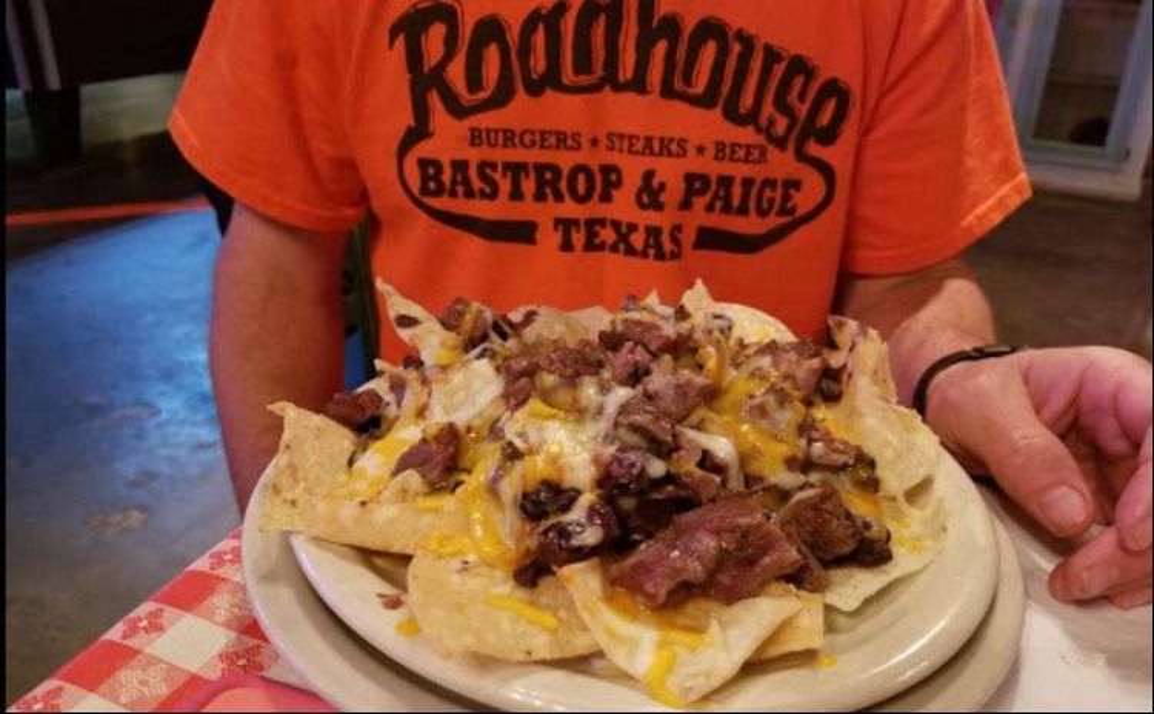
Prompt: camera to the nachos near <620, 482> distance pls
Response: 547 millimetres

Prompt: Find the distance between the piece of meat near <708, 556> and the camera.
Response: 532 millimetres

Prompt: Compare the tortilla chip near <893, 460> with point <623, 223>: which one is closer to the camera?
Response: the tortilla chip near <893, 460>

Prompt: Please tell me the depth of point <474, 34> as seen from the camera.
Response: 789 millimetres

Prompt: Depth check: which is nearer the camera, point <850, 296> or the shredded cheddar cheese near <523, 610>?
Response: the shredded cheddar cheese near <523, 610>

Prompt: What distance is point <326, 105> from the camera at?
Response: 822 millimetres

